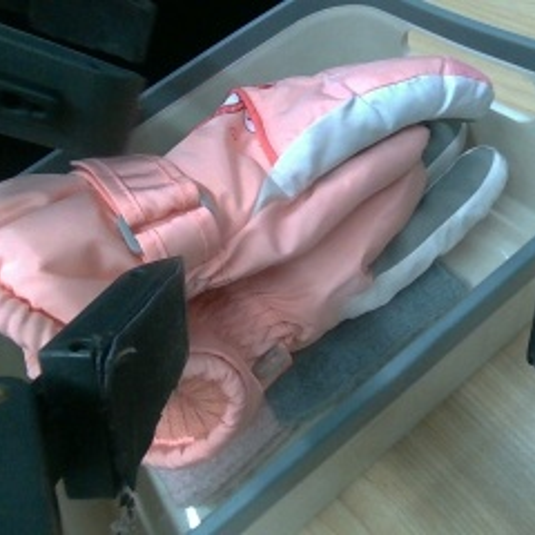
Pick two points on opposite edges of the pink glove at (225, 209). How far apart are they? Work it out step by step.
Physical span ≈ 4.8 cm
Edges: (192, 135), (253, 271)
Apparent span = √((253 − 192)² + (271 − 135)²) = 149 px
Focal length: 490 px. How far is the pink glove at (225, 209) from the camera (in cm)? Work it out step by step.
Distance from the camera = focal length × physical span ÷ apparent span = 490 × 4.8 ÷ 149 = 15.8 cm
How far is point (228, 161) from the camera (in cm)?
15.1
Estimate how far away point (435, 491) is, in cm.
19.0
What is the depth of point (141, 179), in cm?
14.1
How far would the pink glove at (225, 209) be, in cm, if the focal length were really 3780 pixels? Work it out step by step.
Distance from the camera = focal length × physical span ÷ apparent span = 3780 × 4.8 ÷ 149 = 121.8 cm
